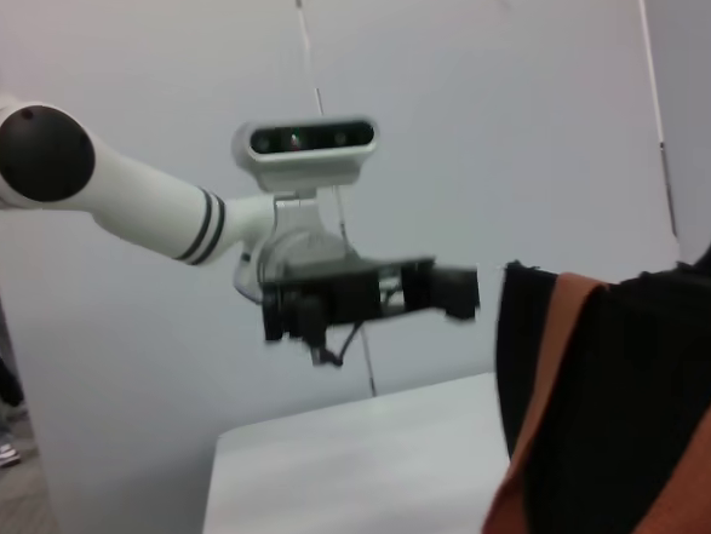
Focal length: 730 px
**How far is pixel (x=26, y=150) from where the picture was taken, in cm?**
Somewhere near 44.8 cm.

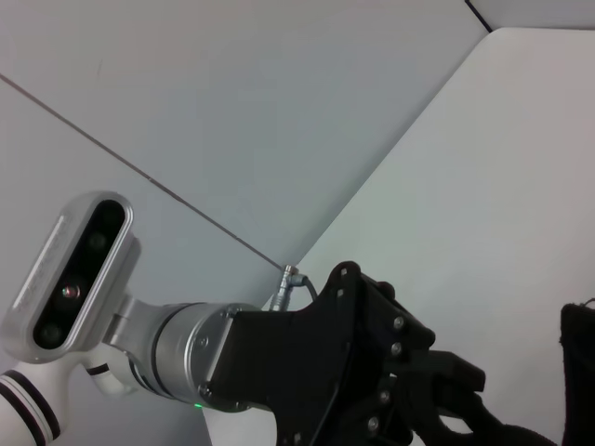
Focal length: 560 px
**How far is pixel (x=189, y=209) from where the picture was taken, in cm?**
Somewhere near 68.2 cm.

